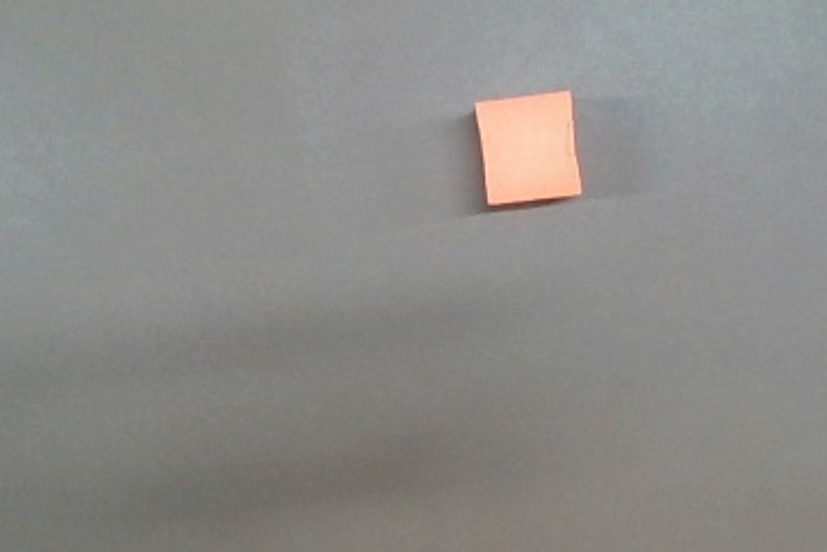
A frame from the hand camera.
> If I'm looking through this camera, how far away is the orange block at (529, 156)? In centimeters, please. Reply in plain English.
The estimated depth of the orange block at (529, 156) from the camera is 57.3 centimeters.
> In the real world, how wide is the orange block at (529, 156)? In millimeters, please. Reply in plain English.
The breadth of the orange block at (529, 156) is about 57 millimeters.
